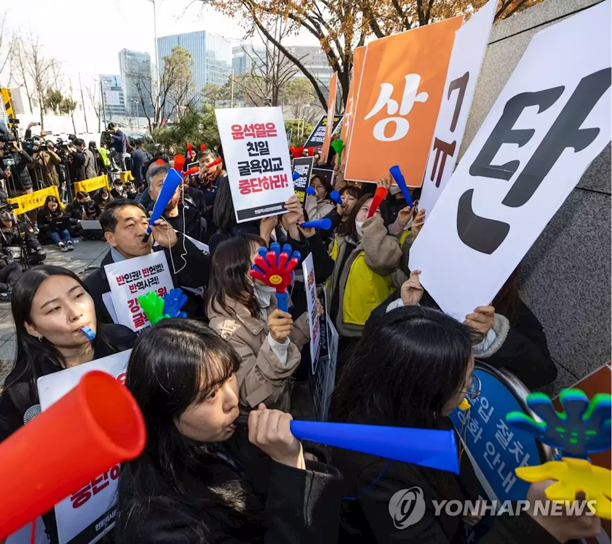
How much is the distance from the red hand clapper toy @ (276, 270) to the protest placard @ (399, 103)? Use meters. Roughly 1.28 m.
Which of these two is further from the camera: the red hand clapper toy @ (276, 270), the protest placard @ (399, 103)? The protest placard.
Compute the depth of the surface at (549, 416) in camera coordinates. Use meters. Roughly 0.88 m.
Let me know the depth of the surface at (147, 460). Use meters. Roughly 1.15 m.
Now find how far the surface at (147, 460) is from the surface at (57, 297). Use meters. Roughly 0.71 m.
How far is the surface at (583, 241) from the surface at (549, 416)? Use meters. Roughly 1.04 m.
